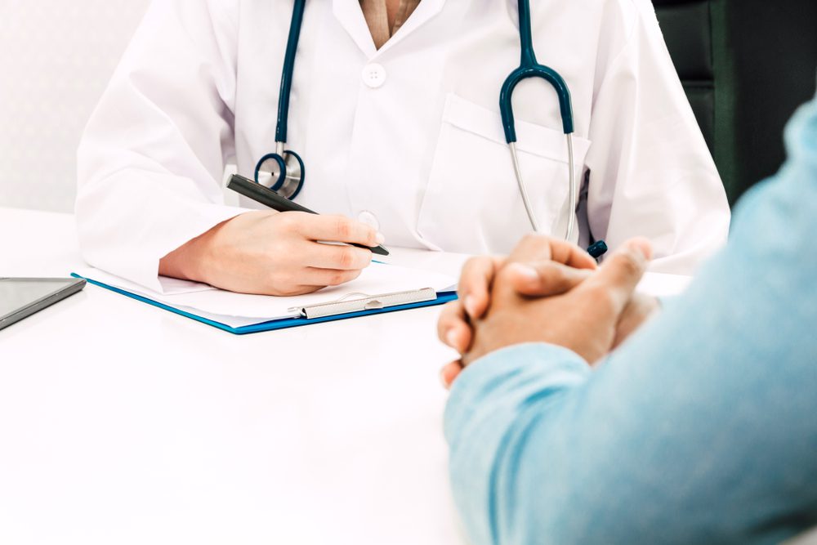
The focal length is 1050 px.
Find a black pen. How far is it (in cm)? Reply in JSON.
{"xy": [281, 203], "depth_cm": 83.3}
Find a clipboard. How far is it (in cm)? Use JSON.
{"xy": [306, 312], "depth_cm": 76.1}
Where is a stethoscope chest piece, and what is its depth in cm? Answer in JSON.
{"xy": [282, 172], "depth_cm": 100.4}
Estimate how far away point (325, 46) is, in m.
1.010
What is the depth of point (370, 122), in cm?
98.7
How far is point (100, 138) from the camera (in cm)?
99.0
